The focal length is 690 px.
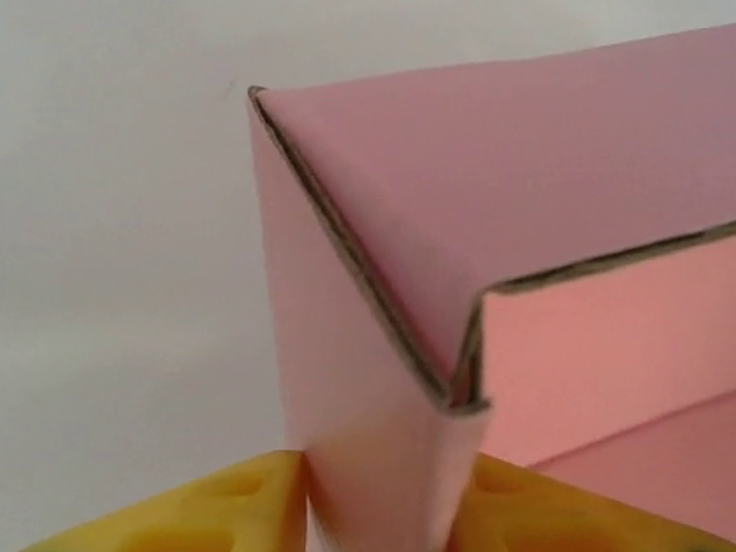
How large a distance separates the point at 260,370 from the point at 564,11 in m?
0.327

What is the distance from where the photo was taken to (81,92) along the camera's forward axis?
0.998 feet

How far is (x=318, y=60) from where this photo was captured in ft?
1.187

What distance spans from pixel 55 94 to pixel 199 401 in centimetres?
15.0

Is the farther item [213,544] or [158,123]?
[158,123]

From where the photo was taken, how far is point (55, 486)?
0.250 metres

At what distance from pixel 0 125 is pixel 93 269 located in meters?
0.075

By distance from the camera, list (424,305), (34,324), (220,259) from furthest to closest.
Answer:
(220,259), (34,324), (424,305)

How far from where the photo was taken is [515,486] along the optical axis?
0.080m

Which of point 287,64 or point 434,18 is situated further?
point 434,18

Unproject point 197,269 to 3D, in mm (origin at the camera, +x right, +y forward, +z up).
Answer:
(-73, 297, 3)

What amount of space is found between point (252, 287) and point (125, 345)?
0.058 metres

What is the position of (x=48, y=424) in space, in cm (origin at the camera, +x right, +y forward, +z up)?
(-11.7, 25.5, -5.4)

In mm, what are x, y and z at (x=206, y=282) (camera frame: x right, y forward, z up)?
(-69, 297, -2)

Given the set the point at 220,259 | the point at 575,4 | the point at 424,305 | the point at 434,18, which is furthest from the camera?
the point at 575,4

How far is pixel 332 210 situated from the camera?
0.226ft

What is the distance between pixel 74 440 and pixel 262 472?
7.89 inches

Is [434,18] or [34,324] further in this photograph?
[434,18]

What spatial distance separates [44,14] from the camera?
310mm

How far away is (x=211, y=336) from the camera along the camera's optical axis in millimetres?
289

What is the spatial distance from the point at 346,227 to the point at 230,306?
0.779 ft

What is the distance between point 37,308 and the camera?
267 millimetres

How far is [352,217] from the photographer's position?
2.64 inches
